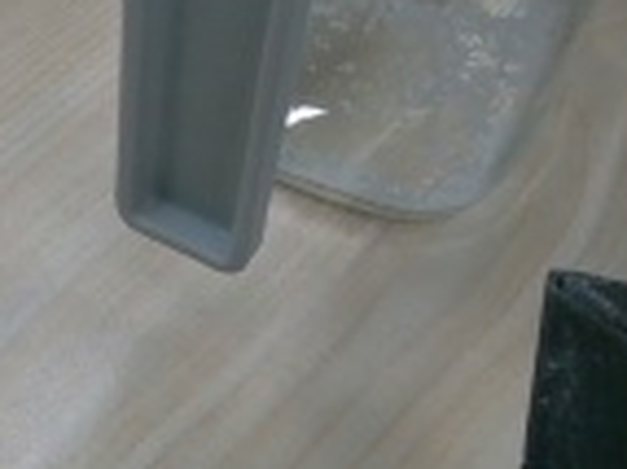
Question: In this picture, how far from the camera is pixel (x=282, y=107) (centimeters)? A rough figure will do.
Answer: 12 cm

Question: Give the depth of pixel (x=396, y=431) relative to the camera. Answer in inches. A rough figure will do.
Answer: 6 in

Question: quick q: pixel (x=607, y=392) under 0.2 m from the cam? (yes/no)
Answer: Yes

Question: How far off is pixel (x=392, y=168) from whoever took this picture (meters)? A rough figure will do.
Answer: 0.17 m

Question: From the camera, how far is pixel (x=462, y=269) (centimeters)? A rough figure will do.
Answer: 18 cm

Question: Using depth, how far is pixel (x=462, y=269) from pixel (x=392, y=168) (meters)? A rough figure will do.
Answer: 0.02 m

